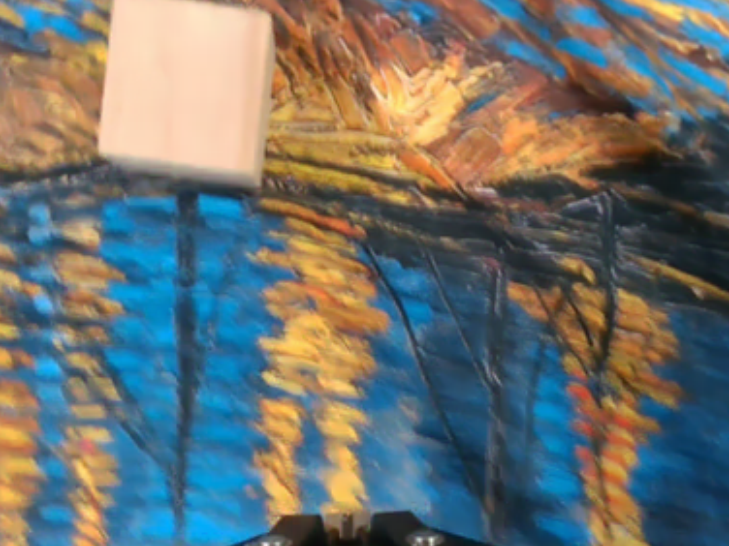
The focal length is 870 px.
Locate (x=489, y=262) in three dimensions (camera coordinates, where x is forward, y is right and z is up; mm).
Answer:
(403, 57, 5)

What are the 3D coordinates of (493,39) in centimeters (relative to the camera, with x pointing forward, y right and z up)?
(40.4, 5.9, 10.6)

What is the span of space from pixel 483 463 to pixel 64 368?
19.5 cm

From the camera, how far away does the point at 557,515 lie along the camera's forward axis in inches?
16.00

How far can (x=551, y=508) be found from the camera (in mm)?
406

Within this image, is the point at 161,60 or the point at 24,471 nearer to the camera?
the point at 161,60

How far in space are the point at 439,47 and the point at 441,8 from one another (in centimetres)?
1.7

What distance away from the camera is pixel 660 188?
40.4 cm

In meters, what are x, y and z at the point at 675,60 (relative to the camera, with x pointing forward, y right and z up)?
(0.407, 0.142, 0.097)

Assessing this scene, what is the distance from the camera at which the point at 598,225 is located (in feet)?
1.336

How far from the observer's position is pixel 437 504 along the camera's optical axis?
0.403m

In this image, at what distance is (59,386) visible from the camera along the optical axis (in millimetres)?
388

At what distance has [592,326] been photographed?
16.00 inches

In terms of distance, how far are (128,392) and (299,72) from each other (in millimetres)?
162

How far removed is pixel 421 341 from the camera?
400 mm

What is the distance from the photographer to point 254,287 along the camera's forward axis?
39.4 centimetres

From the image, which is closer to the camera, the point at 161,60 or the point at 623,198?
the point at 161,60

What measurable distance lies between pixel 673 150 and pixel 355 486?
20.8 centimetres

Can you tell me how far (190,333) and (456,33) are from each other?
18.2 cm

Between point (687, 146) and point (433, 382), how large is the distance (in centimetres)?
15.4

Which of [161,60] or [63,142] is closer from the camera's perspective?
[161,60]
